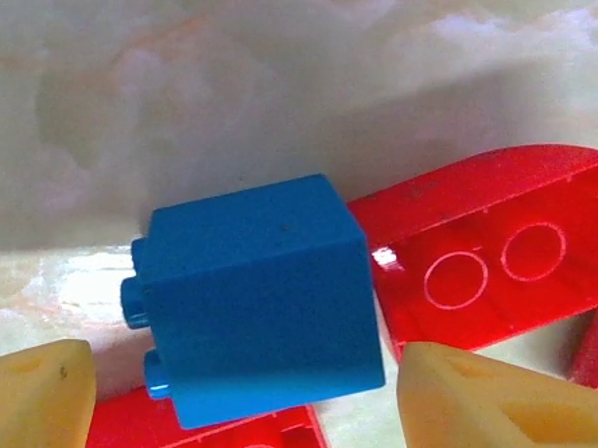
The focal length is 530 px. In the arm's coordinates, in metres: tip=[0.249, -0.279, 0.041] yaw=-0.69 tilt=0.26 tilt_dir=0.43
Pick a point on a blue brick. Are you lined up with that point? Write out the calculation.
Blue brick: pixel (253, 297)
Where the gripper would land: (245, 334)
Gap right in the picture ~ 0.001 m
Gap up in the picture ~ 0.010 m
Picture right, in the arm's axes = (cos(yaw), sin(yaw)) = (cos(-0.69), sin(-0.69)) = (0.771, -0.637)
Picture up, in the arm's axes = (-sin(yaw), cos(yaw)) = (0.637, 0.771)
Move = gap right * picture right + gap up * picture up = 0.001 * (0.771, -0.637) + 0.010 * (0.637, 0.771) = (0.007, 0.007) m
Target = tip + move = (0.249, -0.279) + (0.007, 0.007) = (0.256, -0.272) m
Length of the move = sqrt(0.007**2 + 0.007**2) = 0.010 m
Lined up (within 0.02 m)? 0.010 < 0.02, so yes
